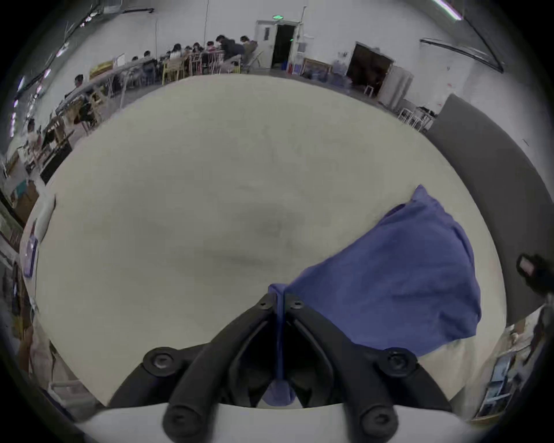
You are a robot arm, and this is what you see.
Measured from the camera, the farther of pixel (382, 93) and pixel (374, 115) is pixel (382, 93).
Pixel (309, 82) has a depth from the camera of 3.68 m.
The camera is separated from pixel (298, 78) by 3.76 m.
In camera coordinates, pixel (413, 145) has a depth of 0.55 m.
